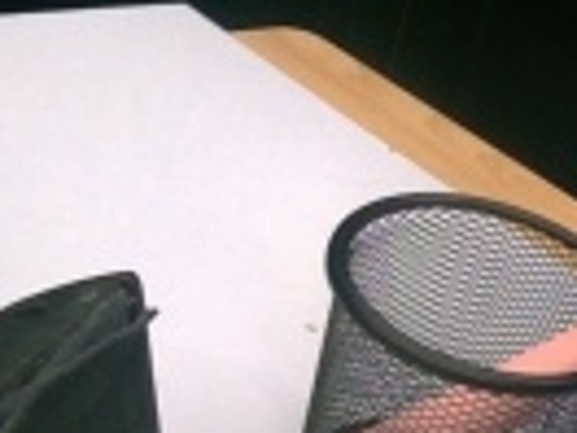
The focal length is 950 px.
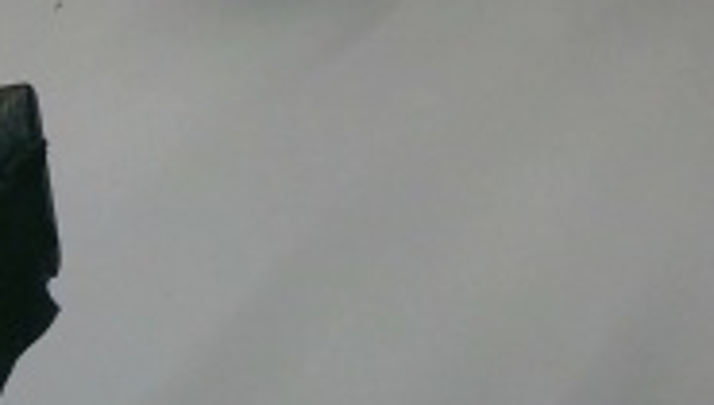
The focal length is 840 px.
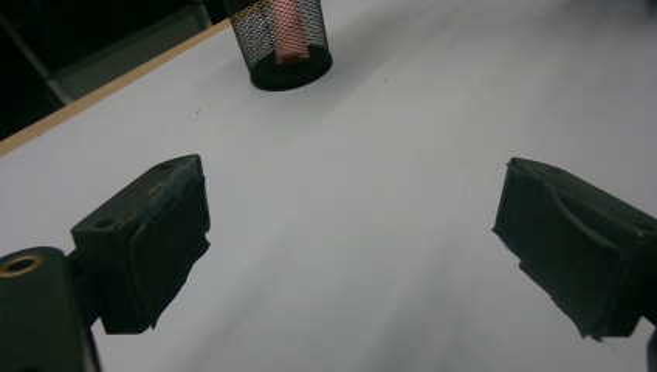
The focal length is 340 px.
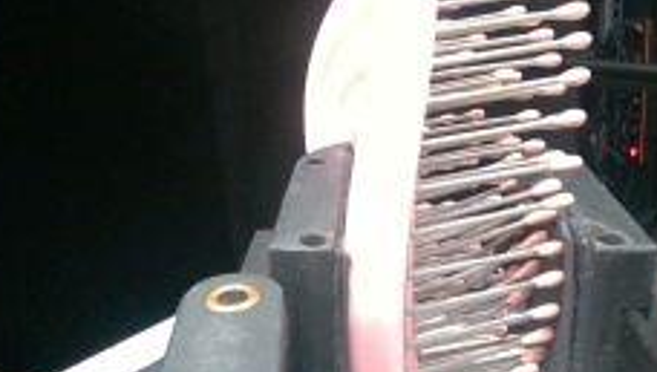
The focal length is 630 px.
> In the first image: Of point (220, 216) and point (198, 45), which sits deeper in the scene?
Point (198, 45) sits farther back.
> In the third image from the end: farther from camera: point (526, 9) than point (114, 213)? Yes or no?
yes
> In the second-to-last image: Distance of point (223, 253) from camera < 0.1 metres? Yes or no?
no
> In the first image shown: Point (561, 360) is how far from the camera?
Somewhere near 0.241 metres.
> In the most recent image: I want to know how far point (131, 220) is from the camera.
That's 1.226 metres.
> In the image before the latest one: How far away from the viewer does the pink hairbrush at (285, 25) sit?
0.280 metres.
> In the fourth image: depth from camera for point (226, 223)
I'd estimate 1.355 metres.
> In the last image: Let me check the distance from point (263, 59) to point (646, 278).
Close to 1.299 metres.
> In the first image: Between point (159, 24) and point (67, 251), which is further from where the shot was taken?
point (159, 24)
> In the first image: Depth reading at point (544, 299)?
Around 0.286 metres.
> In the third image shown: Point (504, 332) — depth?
Depth: 0.137 metres.
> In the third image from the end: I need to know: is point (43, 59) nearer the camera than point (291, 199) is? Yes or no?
no
